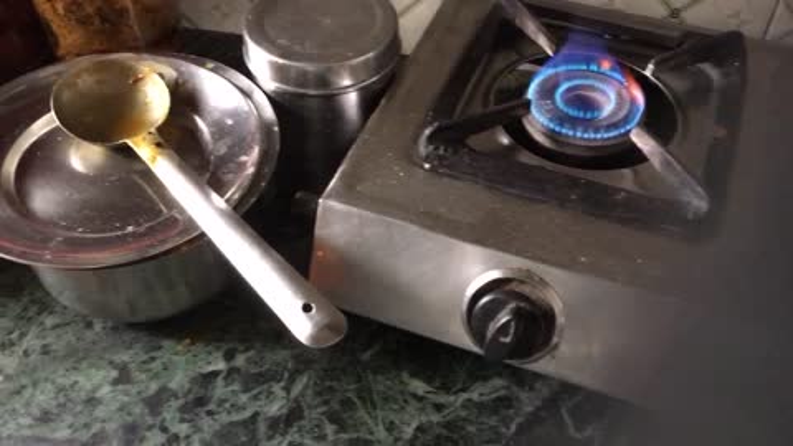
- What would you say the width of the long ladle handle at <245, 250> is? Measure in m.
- 0.025m
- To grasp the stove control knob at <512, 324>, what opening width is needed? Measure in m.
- 0.059m
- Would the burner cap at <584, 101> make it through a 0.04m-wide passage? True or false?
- False
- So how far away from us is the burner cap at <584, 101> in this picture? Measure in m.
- 0.939m
